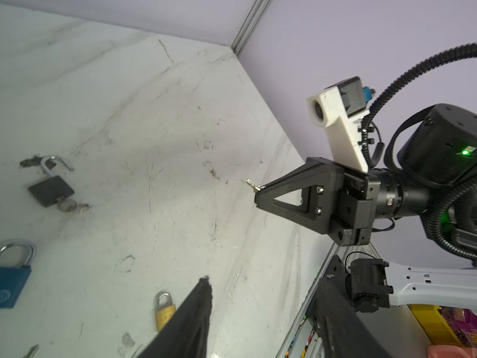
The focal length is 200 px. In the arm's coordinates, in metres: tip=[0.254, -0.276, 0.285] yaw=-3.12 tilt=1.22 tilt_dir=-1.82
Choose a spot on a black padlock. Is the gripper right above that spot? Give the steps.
Black padlock: pixel (52, 189)
Where the gripper would land: (141, 328)
Offset right in the image: about -0.152 m
Offset up in the image: about 0.131 m
Image right, in the arm's axes = (cos(yaw), sin(yaw)) = (cos(-3.12), sin(-3.12)) = (-1.000, -0.022)
Image up, in the arm's axes = (-sin(yaw), cos(yaw)) = (0.022, -1.000)
Move = offset right * image right + offset up * image up = -0.152 * (-1.000, -0.022) + 0.131 * (0.022, -1.000) = (0.155, -0.128) m
Goal = tip + move = (0.254, -0.276) + (0.155, -0.128) = (0.409, -0.404) m
Distance to move = sqrt(0.155^2 + (-0.128)^2) = 0.201 m
Lined up (within 0.02 m)? 0.201 >= 0.02, so no
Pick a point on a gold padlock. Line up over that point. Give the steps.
Gold padlock: pixel (166, 310)
Where the gripper would land: (141, 328)
Offset right in the image: about 0.023 m
Offset up in the image: about 0.020 m
Image right, in the arm's axes = (cos(yaw), sin(yaw)) = (cos(-3.12), sin(-3.12)) = (-1.000, -0.022)
Image up, in the arm's axes = (-sin(yaw), cos(yaw)) = (0.022, -1.000)
Move = offset right * image right + offset up * image up = 0.023 * (-1.000, -0.022) + 0.020 * (0.022, -1.000) = (-0.023, -0.021) m
Goal = tip + move = (0.254, -0.276) + (-0.023, -0.021) = (0.231, -0.297) m
Distance to move = sqrt((-0.023)^2 + (-0.021)^2) = 0.031 m
Lined up before the move (within 0.02 m)? 0.031 >= 0.02, so no
